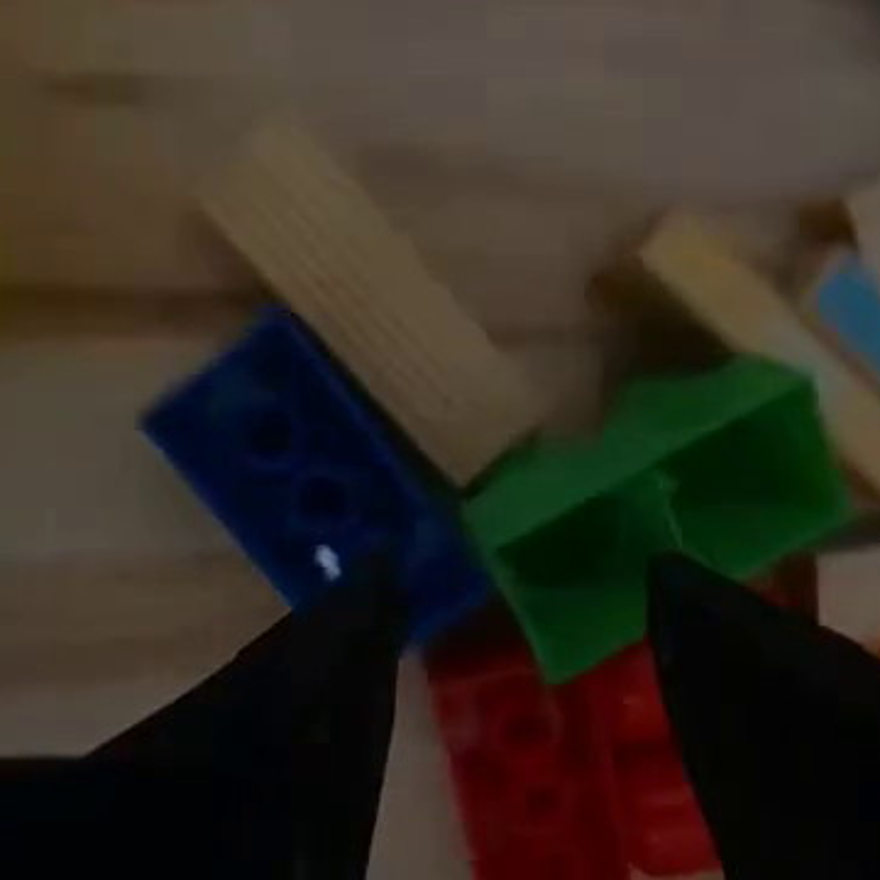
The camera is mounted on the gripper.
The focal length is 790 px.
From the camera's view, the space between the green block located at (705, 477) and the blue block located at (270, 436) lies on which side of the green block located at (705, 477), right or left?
left
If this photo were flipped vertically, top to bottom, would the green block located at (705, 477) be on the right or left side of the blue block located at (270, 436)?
right
